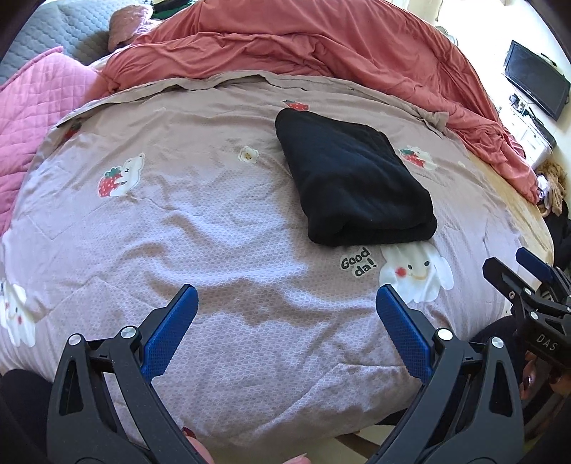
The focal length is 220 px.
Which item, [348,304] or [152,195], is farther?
[152,195]

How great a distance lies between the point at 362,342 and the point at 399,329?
0.126 meters

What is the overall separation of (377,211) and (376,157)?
0.301 feet

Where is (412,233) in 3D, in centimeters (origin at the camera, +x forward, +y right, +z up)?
(26.4, 17.3, -0.8)

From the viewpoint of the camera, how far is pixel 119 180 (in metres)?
0.269

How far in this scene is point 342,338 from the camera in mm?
189

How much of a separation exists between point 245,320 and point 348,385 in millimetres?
118

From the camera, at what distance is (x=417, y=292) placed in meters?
0.228

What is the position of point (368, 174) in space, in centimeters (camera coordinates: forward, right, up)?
(25.1, 10.3, 6.5)

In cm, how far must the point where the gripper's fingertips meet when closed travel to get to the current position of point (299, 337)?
8.6

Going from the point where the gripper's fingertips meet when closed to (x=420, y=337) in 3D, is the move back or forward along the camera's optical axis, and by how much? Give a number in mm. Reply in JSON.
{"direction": "back", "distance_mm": 64}

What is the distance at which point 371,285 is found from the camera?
0.227m

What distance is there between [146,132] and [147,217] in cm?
22.0

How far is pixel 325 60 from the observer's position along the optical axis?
54.3 centimetres

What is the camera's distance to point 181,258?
213 millimetres

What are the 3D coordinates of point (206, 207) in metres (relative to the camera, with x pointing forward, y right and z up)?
(0.260, -0.097, 0.025)

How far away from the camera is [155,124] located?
349mm

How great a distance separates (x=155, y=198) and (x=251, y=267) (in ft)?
0.542

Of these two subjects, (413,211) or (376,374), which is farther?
(413,211)

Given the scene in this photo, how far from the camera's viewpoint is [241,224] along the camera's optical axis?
25.2cm

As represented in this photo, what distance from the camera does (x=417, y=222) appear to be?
25.4cm

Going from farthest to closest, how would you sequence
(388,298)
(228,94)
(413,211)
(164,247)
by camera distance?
(228,94)
(413,211)
(164,247)
(388,298)

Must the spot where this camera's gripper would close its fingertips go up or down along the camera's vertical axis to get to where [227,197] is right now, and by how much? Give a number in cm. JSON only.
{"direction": "up", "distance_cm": 7.4}

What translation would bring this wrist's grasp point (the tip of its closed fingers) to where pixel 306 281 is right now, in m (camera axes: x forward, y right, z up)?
(0.083, 0.022, -0.019)

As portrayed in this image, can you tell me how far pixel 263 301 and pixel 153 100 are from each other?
53.4 centimetres

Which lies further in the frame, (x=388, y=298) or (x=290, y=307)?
(x=290, y=307)

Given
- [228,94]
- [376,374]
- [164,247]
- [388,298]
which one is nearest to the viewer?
[388,298]
